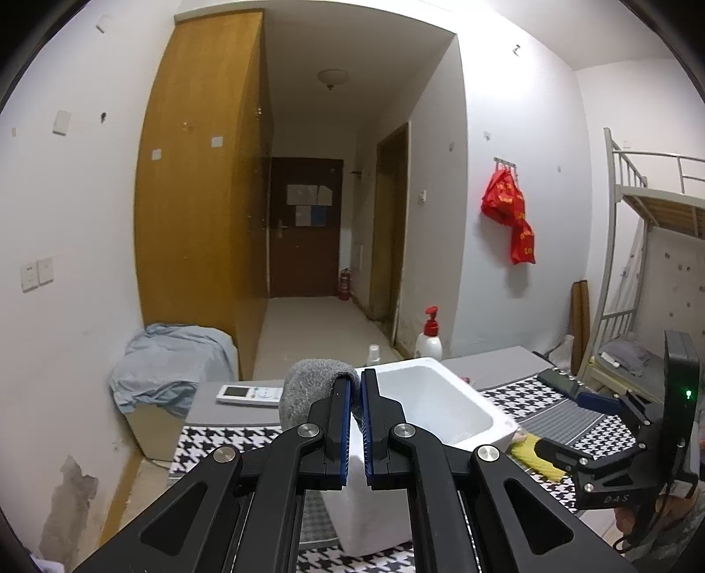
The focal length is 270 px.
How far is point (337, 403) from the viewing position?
91mm

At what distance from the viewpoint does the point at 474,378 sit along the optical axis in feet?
1.969

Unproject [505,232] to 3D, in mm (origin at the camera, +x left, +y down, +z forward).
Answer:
(-959, -469, 1489)

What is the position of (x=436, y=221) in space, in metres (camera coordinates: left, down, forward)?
(-0.554, -0.571, 1.708)

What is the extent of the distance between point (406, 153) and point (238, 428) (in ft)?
7.544

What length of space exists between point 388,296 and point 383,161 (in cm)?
152.4

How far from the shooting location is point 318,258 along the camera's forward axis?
391.8 cm

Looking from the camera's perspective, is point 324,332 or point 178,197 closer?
point 178,197

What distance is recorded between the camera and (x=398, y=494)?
170 millimetres

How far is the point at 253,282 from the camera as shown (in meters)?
2.173

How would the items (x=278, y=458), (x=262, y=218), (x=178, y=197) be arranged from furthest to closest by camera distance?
(x=262, y=218) → (x=178, y=197) → (x=278, y=458)

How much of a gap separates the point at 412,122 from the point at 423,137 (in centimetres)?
28.6

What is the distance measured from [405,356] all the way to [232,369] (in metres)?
1.450

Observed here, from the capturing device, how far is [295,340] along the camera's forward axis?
2542 millimetres

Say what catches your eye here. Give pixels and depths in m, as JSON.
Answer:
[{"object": "remote", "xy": [248, 393], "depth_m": 0.491}, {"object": "white foam box", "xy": [434, 405], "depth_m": 0.328}, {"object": "grey woolly cloth", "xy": [308, 386], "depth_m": 0.106}, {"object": "cloth-covered bin", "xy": [169, 378], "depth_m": 0.888}]

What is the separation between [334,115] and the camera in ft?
9.607

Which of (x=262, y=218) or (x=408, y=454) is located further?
(x=262, y=218)

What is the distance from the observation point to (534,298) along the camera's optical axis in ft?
5.628
